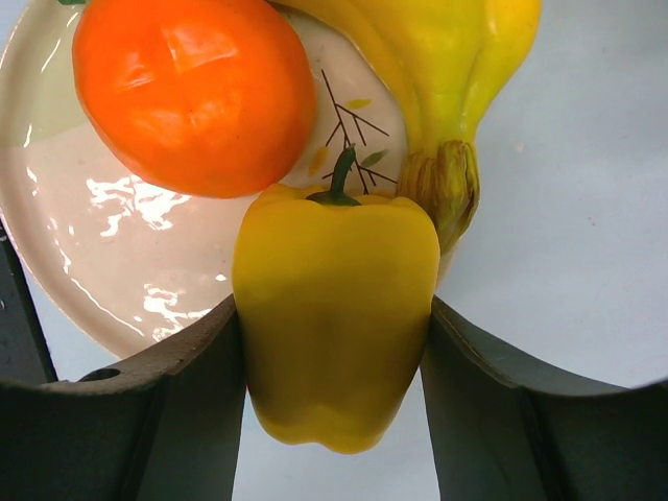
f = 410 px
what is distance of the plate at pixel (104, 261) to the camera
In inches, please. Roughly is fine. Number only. 7
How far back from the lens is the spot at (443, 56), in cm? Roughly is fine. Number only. 14
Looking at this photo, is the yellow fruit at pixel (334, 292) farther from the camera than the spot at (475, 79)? No
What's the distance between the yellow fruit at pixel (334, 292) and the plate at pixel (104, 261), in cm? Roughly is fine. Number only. 13
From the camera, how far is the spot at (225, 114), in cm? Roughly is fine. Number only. 13
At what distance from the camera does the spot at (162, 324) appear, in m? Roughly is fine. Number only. 0.19
